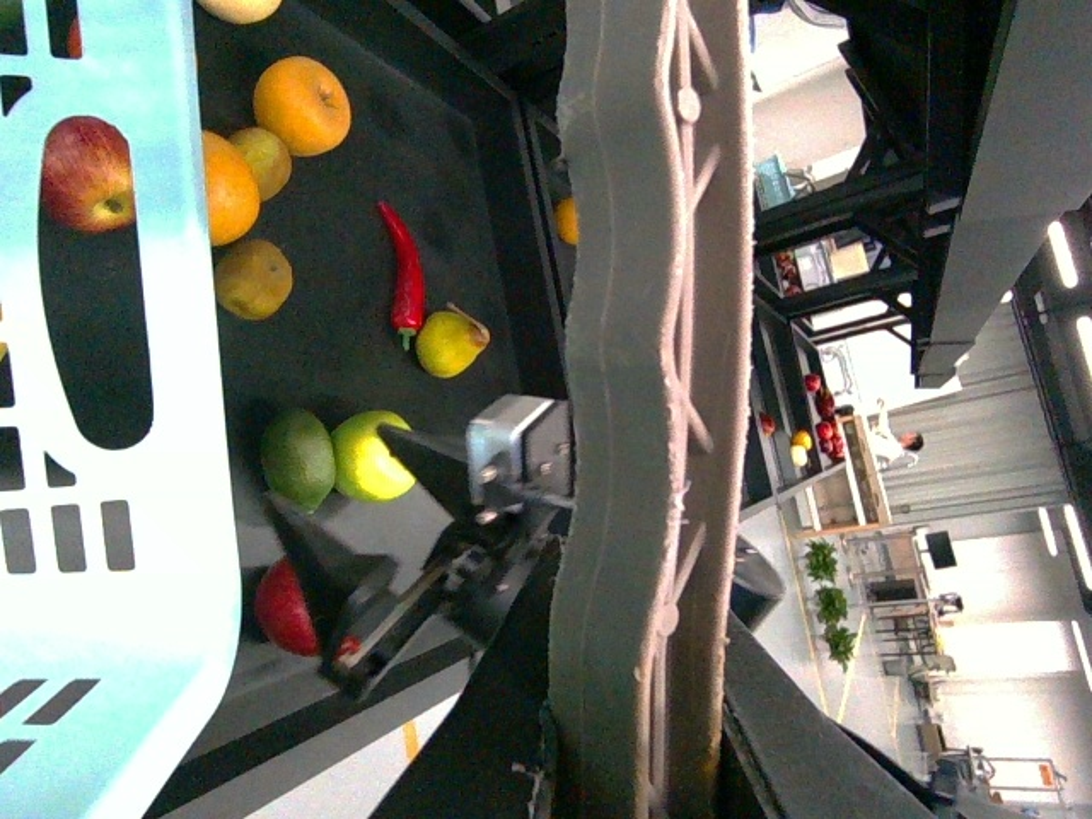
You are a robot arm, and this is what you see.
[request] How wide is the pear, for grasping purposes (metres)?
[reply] 0.076 m
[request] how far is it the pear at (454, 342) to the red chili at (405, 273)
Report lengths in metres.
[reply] 0.091 m
